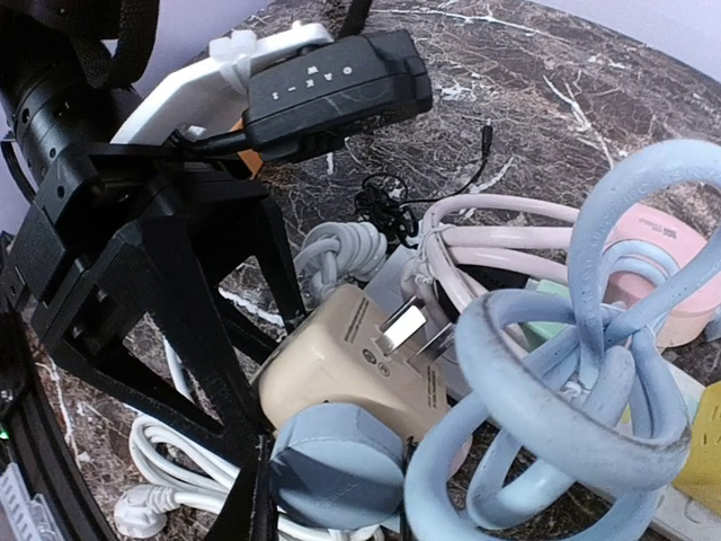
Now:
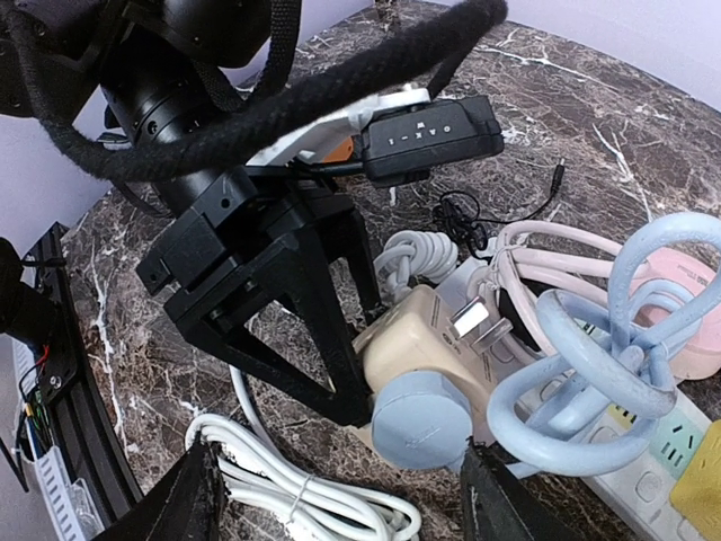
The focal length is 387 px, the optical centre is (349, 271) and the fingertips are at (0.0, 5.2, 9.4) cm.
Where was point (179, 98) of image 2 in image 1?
[52, 80]
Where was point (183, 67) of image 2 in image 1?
[61, 46]
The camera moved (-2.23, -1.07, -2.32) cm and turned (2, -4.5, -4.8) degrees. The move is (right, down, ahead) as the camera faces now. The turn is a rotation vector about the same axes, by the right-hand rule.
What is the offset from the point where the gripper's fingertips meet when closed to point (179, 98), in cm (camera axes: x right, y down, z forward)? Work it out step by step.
Match in image 1: (52, 80)
Lens distortion: too large to triangulate
Estimated depth ~ 14.3 cm
Right of the camera ~ -7.3 cm
Down from the camera ~ -7.4 cm
From the fingertips = (right, down, depth) - fingertips = (-7.3, -7.4, 14.3) - (0.0, 5.2, 9.4) = (-7.3, -12.6, 4.9) cm
Between the fingers? no
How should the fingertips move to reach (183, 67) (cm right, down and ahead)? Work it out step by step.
Match in image 1: (61, 46)
Lens distortion: too large to triangulate
Estimated depth ~ 14.5 cm
Right of the camera ~ -7.4 cm
Down from the camera ~ -9.1 cm
From the fingertips = (right, down, depth) - fingertips = (-7.4, -9.1, 14.5) - (0.0, 5.2, 9.4) = (-7.4, -14.3, 5.1) cm
Between the fingers? no
